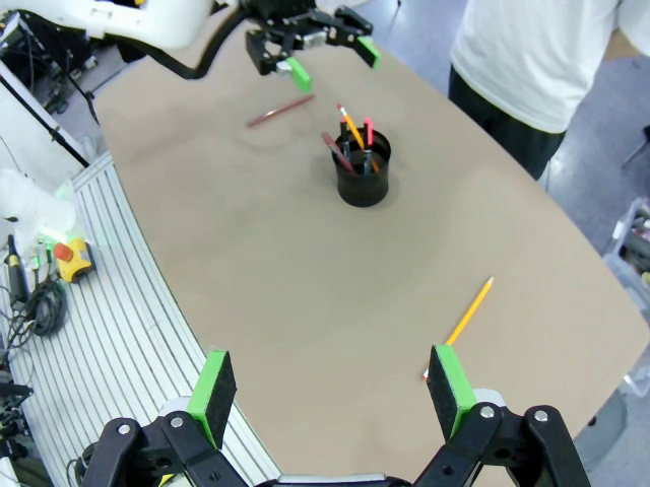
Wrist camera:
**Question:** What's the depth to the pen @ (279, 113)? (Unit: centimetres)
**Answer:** 66.5

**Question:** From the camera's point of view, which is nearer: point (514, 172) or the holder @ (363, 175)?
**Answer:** holder @ (363, 175)

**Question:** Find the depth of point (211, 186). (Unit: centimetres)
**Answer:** 62.8

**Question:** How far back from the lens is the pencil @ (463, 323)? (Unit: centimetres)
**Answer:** 49.9

